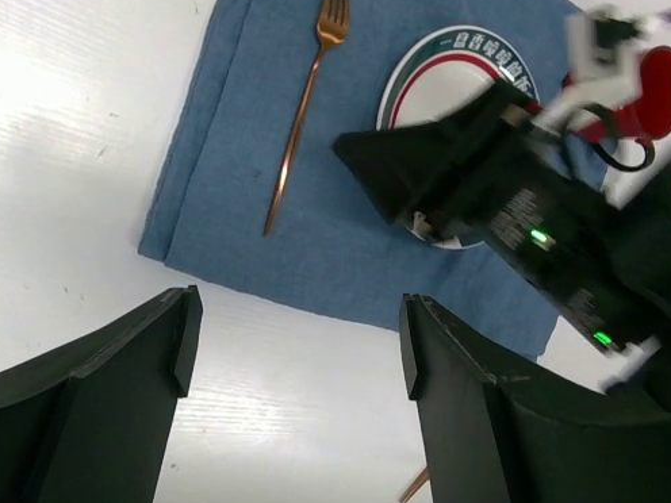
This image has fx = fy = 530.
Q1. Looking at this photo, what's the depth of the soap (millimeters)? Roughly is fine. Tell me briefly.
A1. I can't see the soap here.

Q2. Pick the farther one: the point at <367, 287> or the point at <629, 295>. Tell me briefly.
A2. The point at <367, 287> is further.

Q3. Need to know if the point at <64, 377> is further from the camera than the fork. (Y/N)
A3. N

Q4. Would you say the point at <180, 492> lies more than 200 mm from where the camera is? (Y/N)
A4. Y

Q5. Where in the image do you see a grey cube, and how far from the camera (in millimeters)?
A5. I don't see any grey cube in this image.

